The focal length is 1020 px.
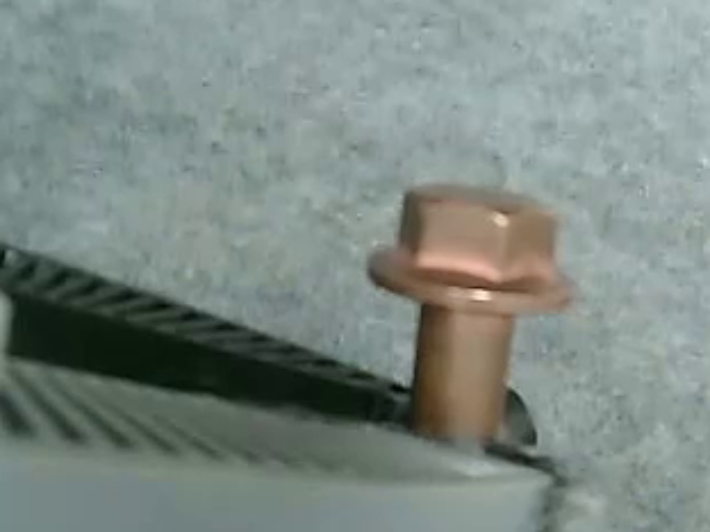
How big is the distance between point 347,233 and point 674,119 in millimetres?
121

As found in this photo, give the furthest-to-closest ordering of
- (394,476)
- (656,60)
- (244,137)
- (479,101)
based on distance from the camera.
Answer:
1. (656,60)
2. (479,101)
3. (244,137)
4. (394,476)

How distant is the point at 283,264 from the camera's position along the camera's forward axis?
10.61 inches

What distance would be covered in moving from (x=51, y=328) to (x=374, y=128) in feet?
0.675

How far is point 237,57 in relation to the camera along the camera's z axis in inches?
13.17

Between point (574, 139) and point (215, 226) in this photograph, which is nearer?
point (215, 226)

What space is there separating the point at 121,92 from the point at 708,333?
182 mm

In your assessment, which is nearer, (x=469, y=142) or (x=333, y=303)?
(x=333, y=303)

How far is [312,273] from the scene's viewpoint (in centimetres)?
26.8

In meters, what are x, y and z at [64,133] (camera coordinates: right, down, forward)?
(-0.079, -0.036, 0.303)

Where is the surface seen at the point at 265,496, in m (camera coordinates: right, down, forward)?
(-0.006, 0.016, 0.072)

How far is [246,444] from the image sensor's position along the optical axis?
0.254 ft

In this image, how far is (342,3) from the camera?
0.361 metres

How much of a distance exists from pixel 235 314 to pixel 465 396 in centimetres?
16.6

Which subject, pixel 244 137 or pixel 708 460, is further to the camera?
pixel 244 137

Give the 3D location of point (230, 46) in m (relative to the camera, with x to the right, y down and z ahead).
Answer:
(-0.038, -0.068, 0.338)

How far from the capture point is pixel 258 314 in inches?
10.11

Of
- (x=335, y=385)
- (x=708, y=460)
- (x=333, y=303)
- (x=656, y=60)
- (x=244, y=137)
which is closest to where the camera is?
(x=335, y=385)

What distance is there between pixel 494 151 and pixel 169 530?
9.92 inches

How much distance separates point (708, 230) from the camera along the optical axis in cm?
28.8

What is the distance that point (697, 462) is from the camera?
0.228 meters

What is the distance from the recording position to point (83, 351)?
11.7 centimetres
